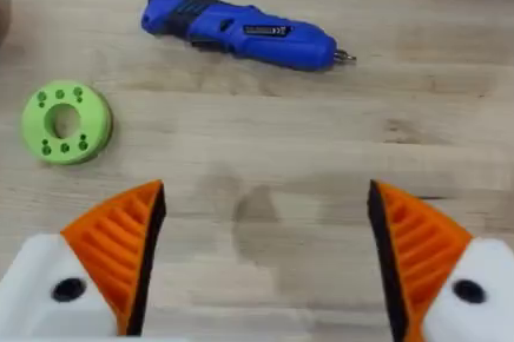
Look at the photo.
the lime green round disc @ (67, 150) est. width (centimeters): 9.2
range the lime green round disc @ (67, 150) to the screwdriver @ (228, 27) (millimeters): 213
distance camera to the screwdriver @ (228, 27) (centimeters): 44.1
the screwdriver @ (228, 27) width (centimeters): 5.2
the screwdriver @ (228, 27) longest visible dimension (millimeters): 219
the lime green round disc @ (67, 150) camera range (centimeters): 45.8
